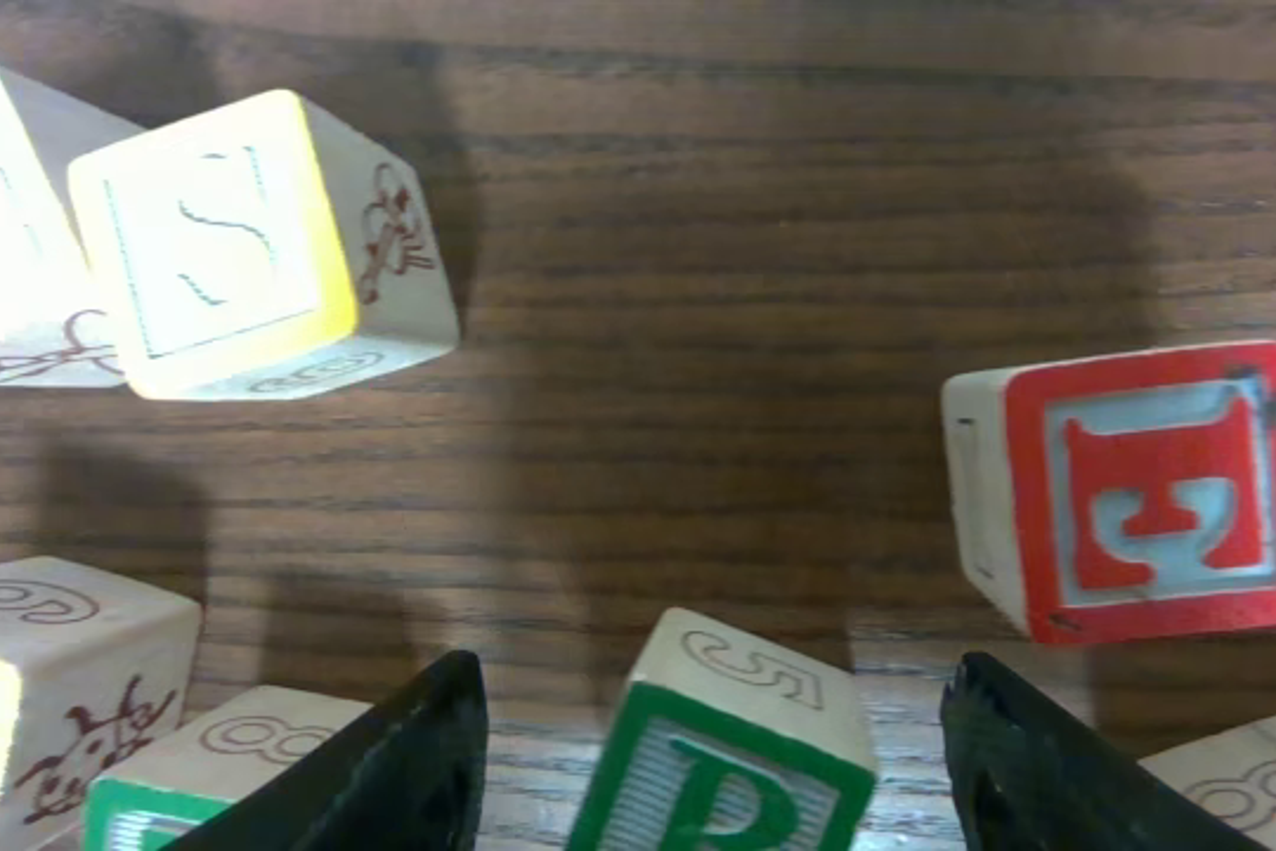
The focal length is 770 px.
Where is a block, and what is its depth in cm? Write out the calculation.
Location: (256, 221)
Opposite edges: (106, 299), (423, 204)
Apparent size = √((423 - 106)² + (299 - 204)²) = 331 px
True size ≈ 4.1 cm
Depth = focal length · true size / apparent size = 770 · 4.1 / 331 = 9.5 cm
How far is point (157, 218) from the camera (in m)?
0.09
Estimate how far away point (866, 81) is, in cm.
11.1
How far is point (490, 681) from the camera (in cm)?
11.9
